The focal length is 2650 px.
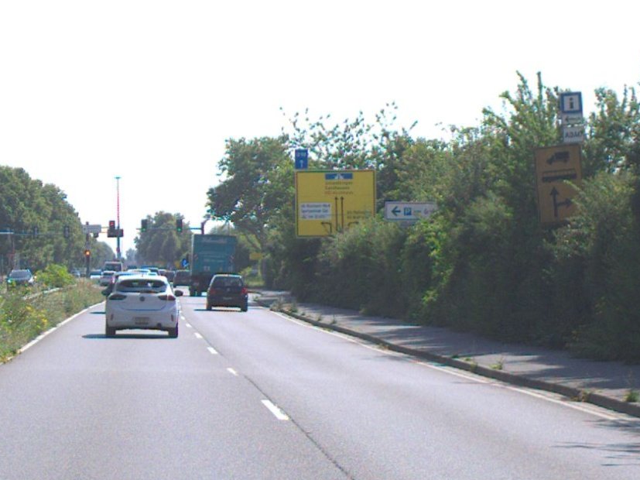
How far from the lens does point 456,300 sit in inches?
2813

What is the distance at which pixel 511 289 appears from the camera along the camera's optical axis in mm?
59622

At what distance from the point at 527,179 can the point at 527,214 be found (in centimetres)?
126

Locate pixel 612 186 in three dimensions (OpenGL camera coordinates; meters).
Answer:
(5.17, 0.94, -47.34)

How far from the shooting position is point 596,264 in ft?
163

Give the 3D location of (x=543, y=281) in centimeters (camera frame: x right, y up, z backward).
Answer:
(467, -87, -5587)

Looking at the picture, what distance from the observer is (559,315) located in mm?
52903

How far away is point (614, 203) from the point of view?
4741 centimetres

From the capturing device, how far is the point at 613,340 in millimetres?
43789

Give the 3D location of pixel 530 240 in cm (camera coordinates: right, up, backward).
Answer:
(448, 0, -5705)

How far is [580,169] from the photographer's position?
51876mm

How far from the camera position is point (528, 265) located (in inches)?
2237

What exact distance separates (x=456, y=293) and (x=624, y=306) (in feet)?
90.0

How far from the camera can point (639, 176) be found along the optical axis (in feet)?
154
